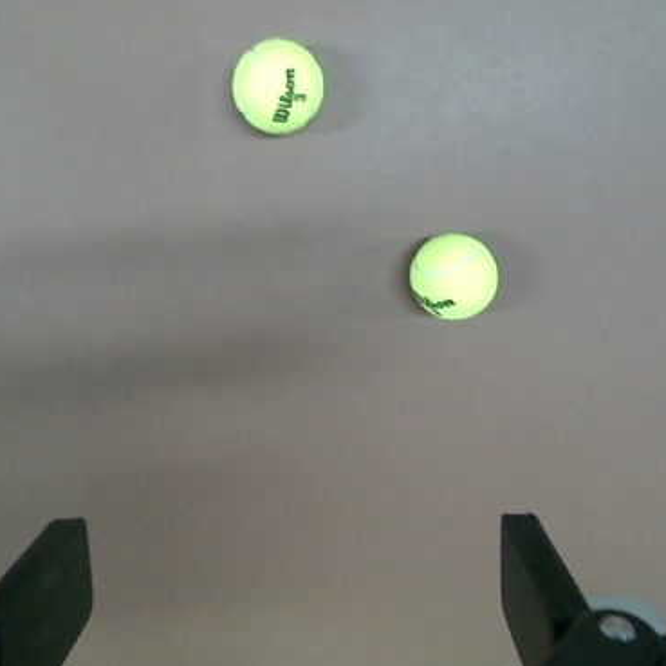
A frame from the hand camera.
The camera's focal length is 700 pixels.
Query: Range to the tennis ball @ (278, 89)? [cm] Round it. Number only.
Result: 50
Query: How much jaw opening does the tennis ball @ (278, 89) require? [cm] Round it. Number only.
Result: 6
